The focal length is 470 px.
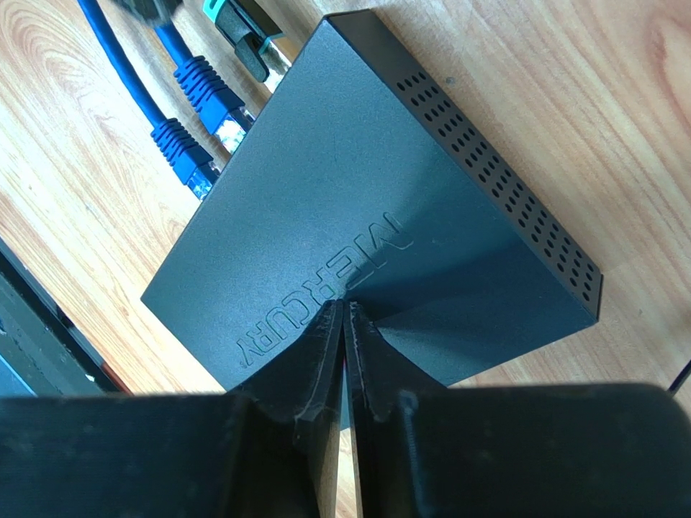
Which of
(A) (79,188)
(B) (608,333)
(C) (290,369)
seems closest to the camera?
(C) (290,369)

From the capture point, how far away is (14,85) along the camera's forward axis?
0.729 ft

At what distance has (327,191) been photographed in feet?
0.432

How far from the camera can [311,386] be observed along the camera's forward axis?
3.20 inches

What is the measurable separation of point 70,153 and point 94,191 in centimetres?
2.0

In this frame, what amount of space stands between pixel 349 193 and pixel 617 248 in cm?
7.5

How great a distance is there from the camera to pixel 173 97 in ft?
0.581

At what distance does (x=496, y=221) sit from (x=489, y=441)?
0.087m

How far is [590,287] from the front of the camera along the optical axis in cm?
11.9

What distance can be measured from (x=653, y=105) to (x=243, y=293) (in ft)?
0.450

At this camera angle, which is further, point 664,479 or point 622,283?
point 622,283

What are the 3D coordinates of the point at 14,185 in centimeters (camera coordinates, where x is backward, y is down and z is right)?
(-27.0, -4.3, -19.4)

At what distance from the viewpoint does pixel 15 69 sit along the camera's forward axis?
21.6 cm

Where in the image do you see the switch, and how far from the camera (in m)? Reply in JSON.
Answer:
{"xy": [372, 183], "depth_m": 0.123}

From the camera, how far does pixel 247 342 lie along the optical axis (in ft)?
0.612

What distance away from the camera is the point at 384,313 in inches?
5.65

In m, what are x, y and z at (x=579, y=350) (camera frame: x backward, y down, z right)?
(-0.146, 0.029, 0.075)

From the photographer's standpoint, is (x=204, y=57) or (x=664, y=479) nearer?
(x=664, y=479)
